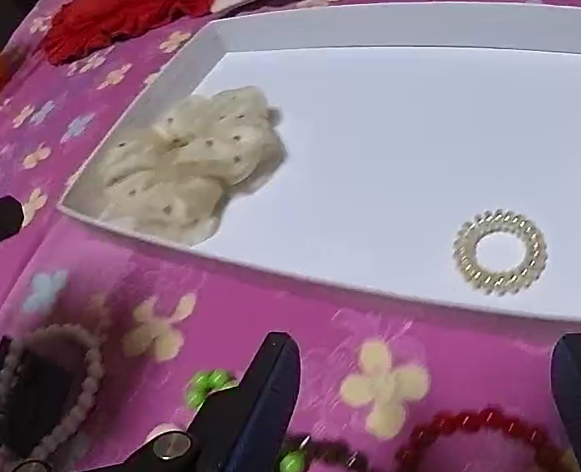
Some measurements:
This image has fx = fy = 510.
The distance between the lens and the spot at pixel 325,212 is 27 centimeters.
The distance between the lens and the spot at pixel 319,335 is 23 centimeters.
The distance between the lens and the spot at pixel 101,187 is 35 centimeters.
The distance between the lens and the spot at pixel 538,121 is 25 centimeters.
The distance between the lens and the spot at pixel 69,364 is 28 centimeters.
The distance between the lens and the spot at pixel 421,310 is 20 centimeters.
